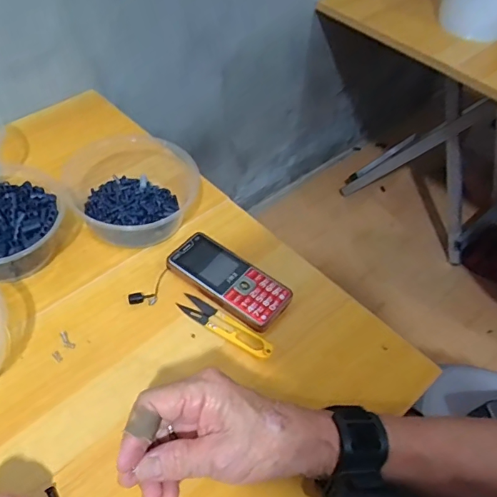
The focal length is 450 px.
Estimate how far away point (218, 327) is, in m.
0.428
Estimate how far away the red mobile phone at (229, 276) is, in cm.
45.8
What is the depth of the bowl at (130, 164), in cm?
52.3
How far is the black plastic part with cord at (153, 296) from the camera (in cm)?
45.6
